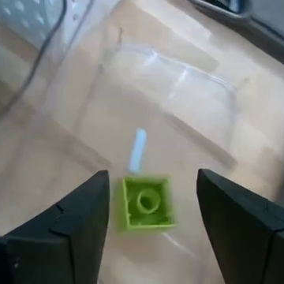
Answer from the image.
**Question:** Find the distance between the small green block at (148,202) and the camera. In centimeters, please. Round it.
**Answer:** It's about 20 centimeters away.

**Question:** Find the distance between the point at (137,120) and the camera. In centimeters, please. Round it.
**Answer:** It's about 24 centimeters away.

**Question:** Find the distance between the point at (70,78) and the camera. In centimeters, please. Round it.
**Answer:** It's about 24 centimeters away.

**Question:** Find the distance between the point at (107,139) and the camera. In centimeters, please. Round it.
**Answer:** It's about 23 centimeters away.

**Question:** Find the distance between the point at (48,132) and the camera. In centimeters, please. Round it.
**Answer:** It's about 22 centimeters away.

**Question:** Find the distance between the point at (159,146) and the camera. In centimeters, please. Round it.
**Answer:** It's about 24 centimeters away.

